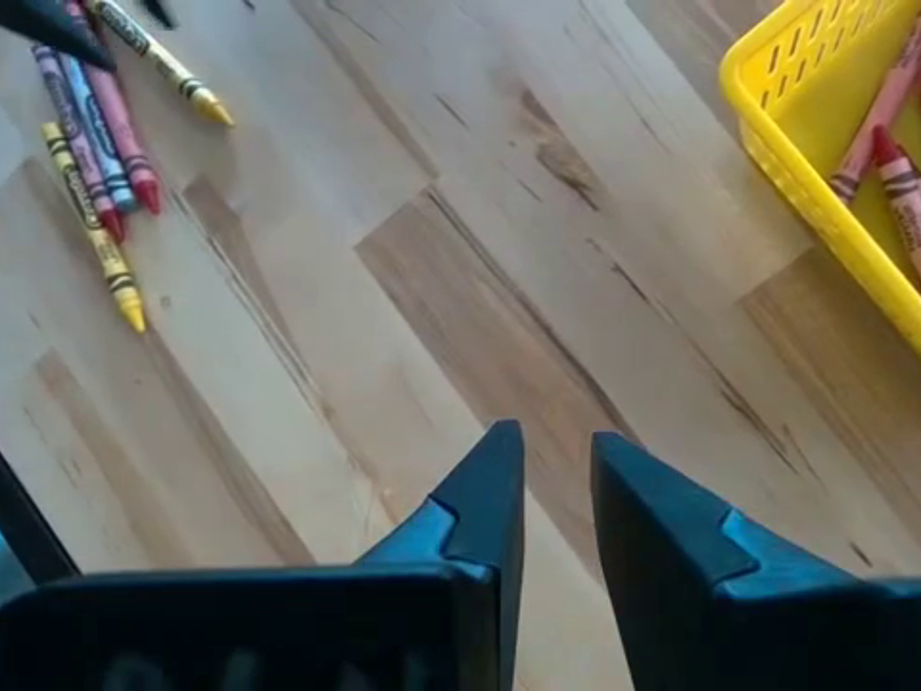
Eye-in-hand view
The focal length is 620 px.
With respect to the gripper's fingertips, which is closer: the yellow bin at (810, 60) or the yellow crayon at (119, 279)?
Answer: yellow bin
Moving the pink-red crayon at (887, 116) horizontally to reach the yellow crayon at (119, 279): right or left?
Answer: left
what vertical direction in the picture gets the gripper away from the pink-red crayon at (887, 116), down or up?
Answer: down
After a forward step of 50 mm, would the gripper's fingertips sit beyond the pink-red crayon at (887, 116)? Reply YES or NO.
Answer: NO
